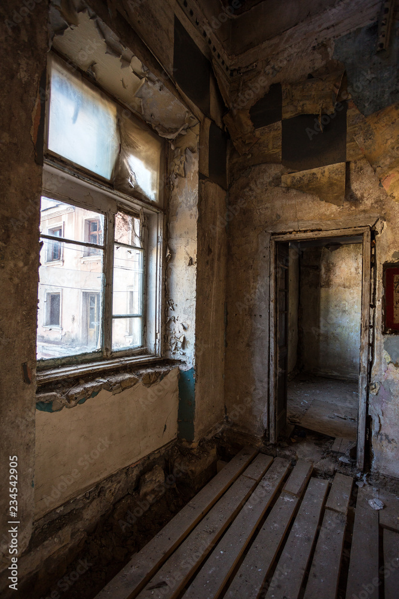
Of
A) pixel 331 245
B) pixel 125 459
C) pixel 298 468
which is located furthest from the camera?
pixel 331 245

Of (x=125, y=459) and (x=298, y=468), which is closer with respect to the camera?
(x=125, y=459)

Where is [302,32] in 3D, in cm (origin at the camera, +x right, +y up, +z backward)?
(95, 244, -262)

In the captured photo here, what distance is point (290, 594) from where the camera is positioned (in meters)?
1.49

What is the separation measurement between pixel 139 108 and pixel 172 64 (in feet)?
1.35

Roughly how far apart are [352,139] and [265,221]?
959mm

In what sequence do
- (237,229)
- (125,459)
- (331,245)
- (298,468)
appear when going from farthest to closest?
(331,245) → (237,229) → (298,468) → (125,459)

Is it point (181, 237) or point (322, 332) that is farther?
point (322, 332)

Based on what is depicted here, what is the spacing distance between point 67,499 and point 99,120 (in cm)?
259

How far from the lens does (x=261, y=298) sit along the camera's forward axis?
2.85 metres

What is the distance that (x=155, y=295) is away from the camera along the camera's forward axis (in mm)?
2686

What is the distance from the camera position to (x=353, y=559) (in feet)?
5.54

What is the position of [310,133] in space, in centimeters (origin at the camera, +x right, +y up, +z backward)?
(102, 152, -263)

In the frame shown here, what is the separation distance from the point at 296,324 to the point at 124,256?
14.6 feet

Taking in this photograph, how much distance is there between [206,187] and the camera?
2.71 m

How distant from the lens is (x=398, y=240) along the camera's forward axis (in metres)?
2.27

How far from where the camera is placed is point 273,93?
2793mm

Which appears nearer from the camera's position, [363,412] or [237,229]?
[363,412]

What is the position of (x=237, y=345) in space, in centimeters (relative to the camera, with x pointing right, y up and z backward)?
(39, -48, -299)

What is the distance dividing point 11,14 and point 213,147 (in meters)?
1.87

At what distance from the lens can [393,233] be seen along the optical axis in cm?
229

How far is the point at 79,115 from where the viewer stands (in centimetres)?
202

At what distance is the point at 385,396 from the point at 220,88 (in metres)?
3.20
